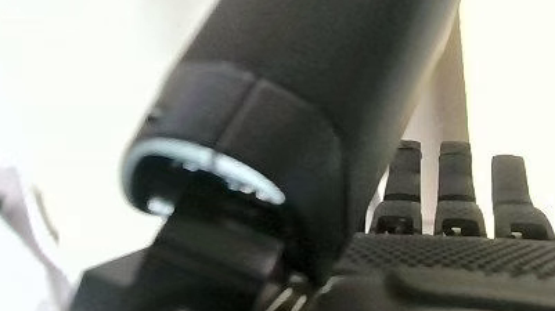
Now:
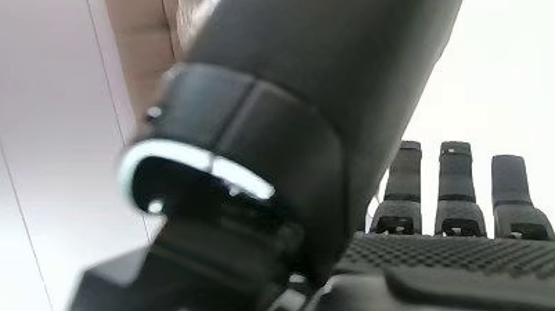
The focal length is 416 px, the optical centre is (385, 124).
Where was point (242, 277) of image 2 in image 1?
on the gripper
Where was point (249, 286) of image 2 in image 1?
on the gripper
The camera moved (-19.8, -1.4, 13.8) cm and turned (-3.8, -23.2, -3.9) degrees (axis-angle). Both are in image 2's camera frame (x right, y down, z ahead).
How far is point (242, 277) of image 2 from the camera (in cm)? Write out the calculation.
Same point in image 1: it moves with the camera, so can't triangulate
Depth ≈ 4.8 cm
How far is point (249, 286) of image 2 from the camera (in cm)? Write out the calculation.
Same point in image 1: it moves with the camera, so can't triangulate
Depth ≈ 4.8 cm
